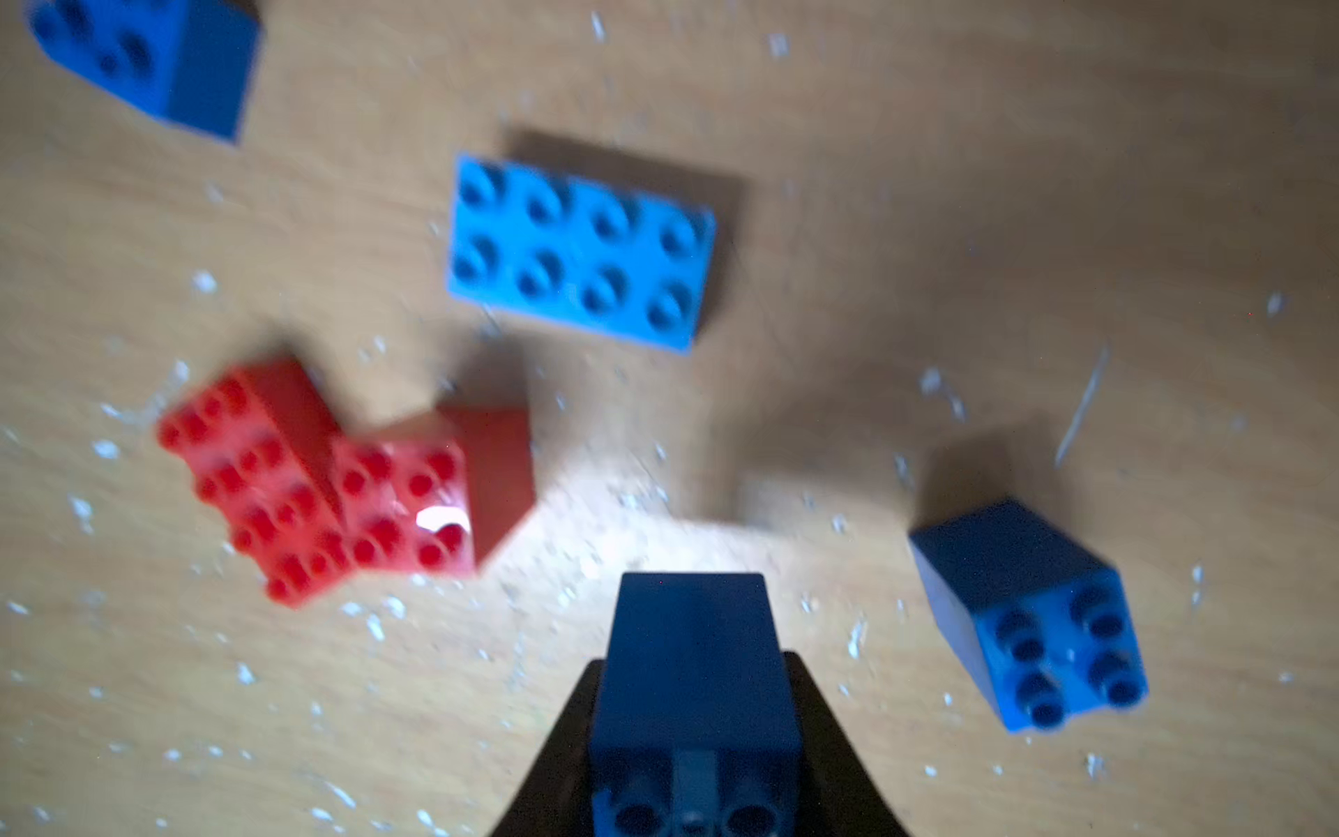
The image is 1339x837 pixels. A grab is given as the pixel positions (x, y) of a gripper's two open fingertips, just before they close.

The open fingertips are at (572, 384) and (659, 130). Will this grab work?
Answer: Yes

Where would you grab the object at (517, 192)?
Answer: [[575, 365], [610, 146]]

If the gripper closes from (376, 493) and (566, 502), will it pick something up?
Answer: Yes

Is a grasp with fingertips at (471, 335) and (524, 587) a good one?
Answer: Yes

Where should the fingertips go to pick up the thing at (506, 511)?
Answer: [[353, 377], [577, 551]]

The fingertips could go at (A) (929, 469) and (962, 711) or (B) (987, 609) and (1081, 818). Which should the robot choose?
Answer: A

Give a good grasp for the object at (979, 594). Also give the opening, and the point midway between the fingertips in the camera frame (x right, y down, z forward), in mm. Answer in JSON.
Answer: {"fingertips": [[916, 663], [1075, 494]], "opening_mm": 61, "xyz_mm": [87, 43, 130]}

